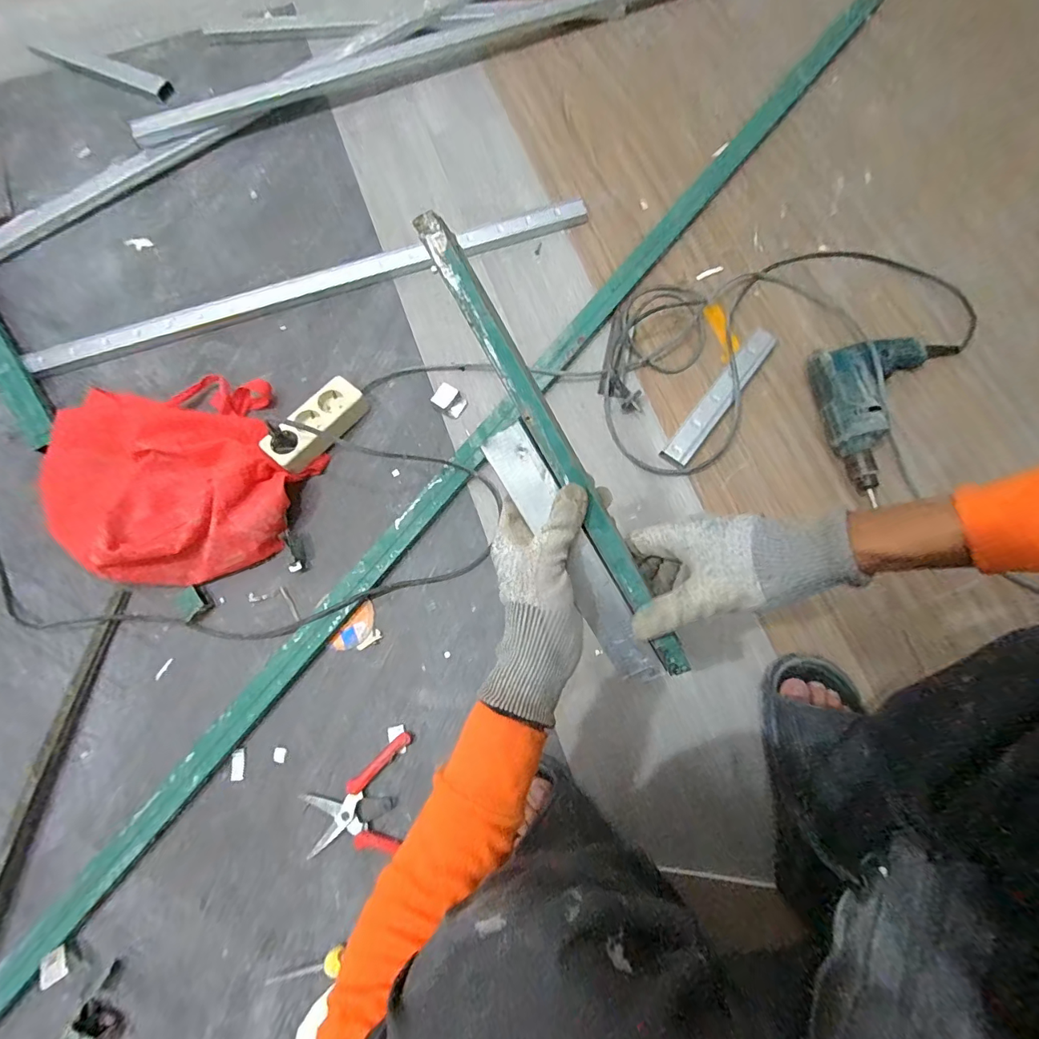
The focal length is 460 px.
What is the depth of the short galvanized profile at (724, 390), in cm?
68.6
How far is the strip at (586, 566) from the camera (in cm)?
36.5
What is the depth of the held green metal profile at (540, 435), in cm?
35.5
